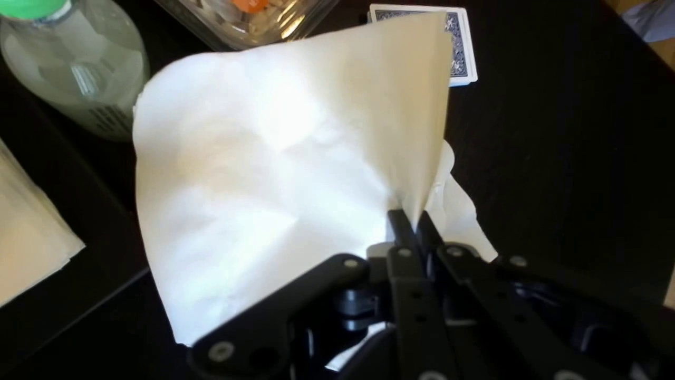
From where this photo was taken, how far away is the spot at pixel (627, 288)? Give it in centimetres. 39.9
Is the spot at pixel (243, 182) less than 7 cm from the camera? No.
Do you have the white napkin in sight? Yes.
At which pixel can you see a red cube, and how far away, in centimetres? No red cube visible.
